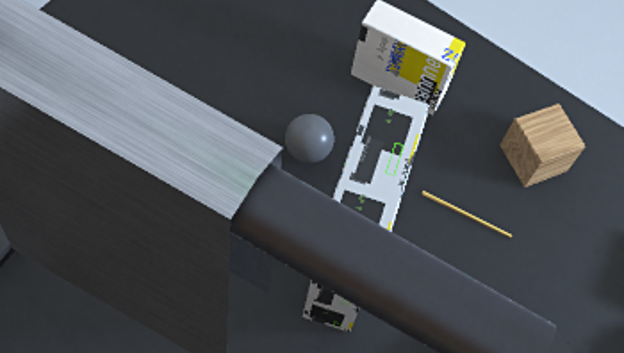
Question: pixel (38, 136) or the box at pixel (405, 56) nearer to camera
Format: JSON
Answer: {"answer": "pixel (38, 136)"}

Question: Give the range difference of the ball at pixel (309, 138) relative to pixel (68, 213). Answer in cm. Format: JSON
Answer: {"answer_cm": 33.5}

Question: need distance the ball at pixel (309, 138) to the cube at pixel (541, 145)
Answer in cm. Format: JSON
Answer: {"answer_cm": 19.0}

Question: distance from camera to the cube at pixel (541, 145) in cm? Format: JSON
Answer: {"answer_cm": 68.8}

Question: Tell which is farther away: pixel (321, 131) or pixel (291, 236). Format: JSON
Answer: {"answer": "pixel (321, 131)"}

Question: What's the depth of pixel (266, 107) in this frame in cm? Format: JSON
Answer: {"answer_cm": 73.4}

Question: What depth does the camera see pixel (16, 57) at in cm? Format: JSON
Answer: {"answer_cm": 28.4}

